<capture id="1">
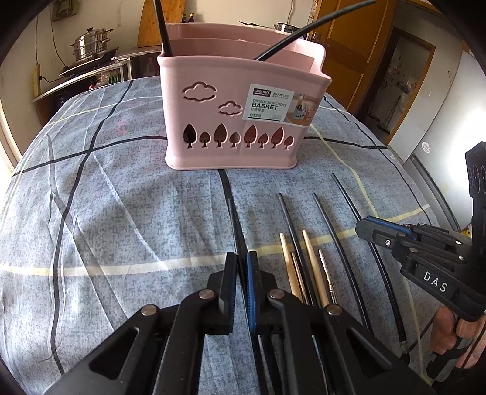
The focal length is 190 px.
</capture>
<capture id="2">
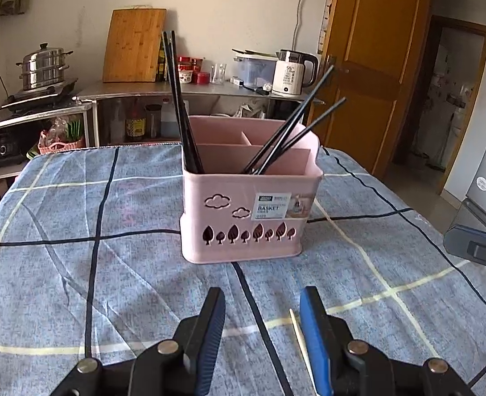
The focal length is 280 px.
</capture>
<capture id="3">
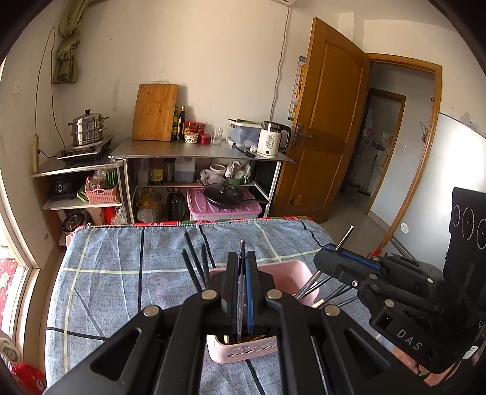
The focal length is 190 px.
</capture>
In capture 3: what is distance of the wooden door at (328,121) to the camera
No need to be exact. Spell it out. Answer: One hundred twenty-nine centimetres.
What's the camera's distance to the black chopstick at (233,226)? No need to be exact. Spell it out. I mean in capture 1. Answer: Fourteen centimetres.
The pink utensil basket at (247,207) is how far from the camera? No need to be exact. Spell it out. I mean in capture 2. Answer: Twenty-eight centimetres.
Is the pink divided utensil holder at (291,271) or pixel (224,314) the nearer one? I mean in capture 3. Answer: Pixel (224,314).
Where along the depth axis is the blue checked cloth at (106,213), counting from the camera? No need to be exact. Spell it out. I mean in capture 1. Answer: Thirteen centimetres.
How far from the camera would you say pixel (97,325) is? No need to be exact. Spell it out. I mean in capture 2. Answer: Twenty centimetres.
